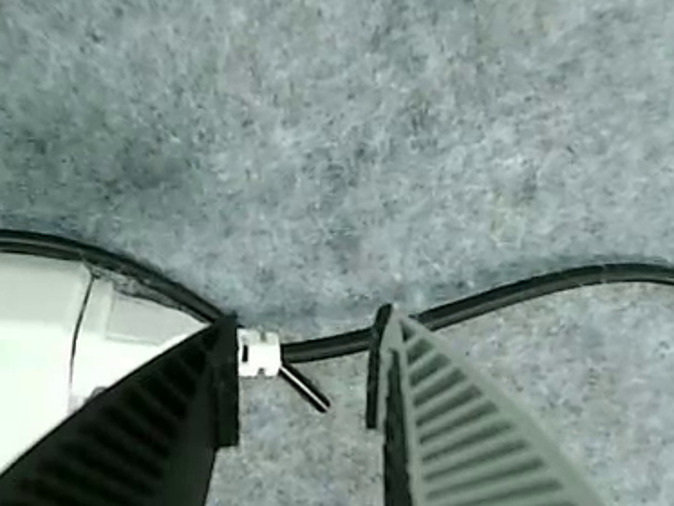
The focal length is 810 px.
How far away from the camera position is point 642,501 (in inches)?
7.65

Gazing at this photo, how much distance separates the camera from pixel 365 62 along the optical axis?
143 millimetres

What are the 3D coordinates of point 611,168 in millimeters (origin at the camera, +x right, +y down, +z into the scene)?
(51, -16, 155)

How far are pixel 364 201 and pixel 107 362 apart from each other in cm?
5.6

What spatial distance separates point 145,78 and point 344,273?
2.13 inches

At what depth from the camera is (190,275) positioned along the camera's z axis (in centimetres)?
16.2

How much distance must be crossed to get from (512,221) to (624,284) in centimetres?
2.8

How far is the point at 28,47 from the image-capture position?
13.9cm

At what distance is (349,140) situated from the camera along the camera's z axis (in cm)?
15.0

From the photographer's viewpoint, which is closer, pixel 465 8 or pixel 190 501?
pixel 190 501

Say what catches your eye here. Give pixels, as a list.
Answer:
- black cable (568, 282)

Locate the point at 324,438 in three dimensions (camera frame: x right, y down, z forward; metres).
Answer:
(-0.003, 0.041, 0.182)

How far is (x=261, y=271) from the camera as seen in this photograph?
16.2 centimetres

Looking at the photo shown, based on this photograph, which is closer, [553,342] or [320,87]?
[320,87]

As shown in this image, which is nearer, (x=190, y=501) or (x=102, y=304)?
(x=190, y=501)

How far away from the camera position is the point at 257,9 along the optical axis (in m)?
0.138

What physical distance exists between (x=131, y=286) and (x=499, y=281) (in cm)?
7.3

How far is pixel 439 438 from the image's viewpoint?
0.099m
